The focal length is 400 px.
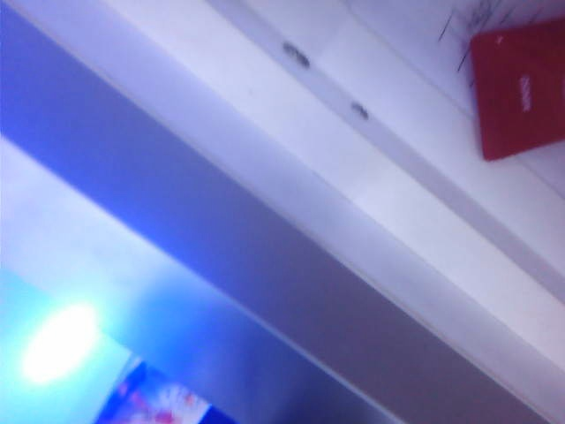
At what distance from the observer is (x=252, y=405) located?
7.7 cm
